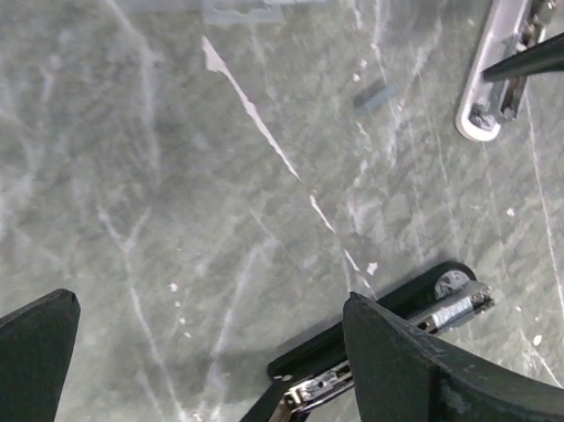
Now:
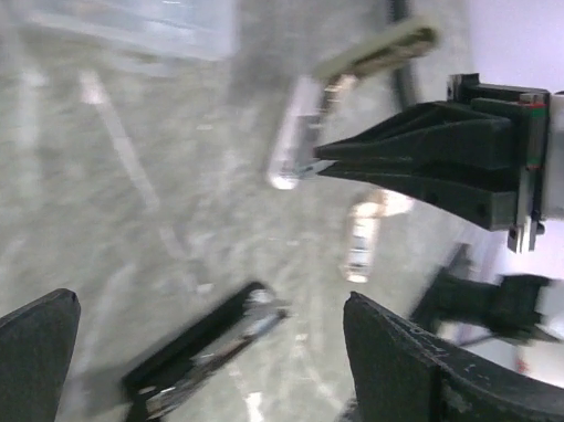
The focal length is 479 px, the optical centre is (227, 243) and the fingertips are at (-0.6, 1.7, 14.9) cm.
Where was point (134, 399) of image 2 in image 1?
[274, 386]
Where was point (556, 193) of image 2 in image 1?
out of view
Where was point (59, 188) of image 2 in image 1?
[183, 160]
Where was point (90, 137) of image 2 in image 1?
[212, 106]
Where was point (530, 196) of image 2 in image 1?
out of view
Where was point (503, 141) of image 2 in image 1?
out of view
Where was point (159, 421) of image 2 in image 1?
[308, 412]
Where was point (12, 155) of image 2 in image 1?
[134, 132]
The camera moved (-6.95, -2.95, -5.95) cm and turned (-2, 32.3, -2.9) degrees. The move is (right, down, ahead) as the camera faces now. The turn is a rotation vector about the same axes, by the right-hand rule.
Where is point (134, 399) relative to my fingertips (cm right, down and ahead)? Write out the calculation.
Match in image 1: (274, 386)
Lens distortion: small
Without the rotation = (274, 386) rotated by (2, -32.3, 2.9) degrees = (-21, 378)
Parallax in x = -21 - 134 = -155 px
Pixels from centre = -21 - 227 = -248 px
Depth = (focal length * move right - pixels from centre * move ahead) / parallax = (479 * (-6.95) - (-248) * (-5.95)) / (-155) = (-3329.05 - 1475.6) / (-155) = -4804.65 / (-155) = 31.0 cm
Right of the camera = (x - centre x) * depth / focal length = (134 - 227) * 31.0 / 479 = -6.0 cm
Down from the camera = (y - centre y) * depth / focal length = (399 - 243) * 31.0 / 479 = 10.1 cm
Offset = (right, down, depth) - fingertips = (-6.0, 10.1, 31.0) - (-0.6, 1.7, 14.9) = (-5.4, 8.4, 16.1) cm
Would closing now pinch that exact spot? no
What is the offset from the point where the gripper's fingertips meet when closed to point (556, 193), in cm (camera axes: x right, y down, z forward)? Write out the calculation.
Match in image 1: out of view, so can't triangulate
Depth ≈ 21.5 cm
Right of the camera ≈ 15.0 cm
Down from the camera ≈ -2.3 cm
Offset = (right, down, depth) - fingertips = (15.0, -2.3, 21.5) - (-0.6, 1.7, 14.9) = (15.6, -4.0, 6.6) cm
Would closing now pinch that exact spot? no
